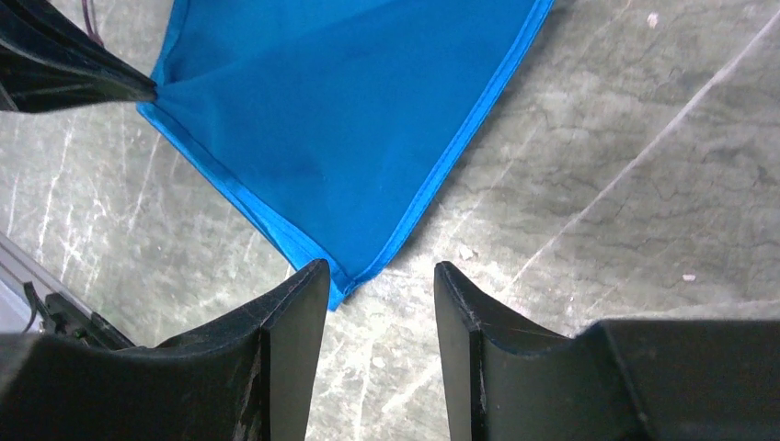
**What's the z-distance of the blue napkin at x=323, y=105 from the camera, in centimeters?**
24.1 centimeters

**Is the target, the blue napkin at x=323, y=105, left or right of where the fingers are?**
left

